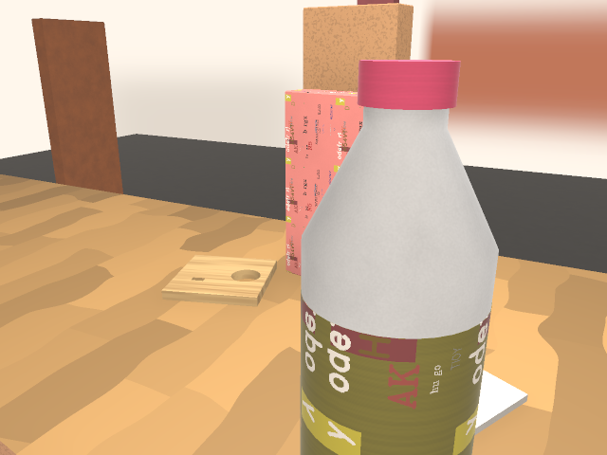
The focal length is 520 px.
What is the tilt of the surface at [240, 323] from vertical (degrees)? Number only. 90
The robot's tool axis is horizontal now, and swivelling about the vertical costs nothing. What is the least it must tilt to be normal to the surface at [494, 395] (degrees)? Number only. 90
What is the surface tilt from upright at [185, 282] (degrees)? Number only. 90
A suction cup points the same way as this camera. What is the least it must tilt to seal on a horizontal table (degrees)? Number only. 71
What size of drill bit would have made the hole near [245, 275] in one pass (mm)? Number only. 25
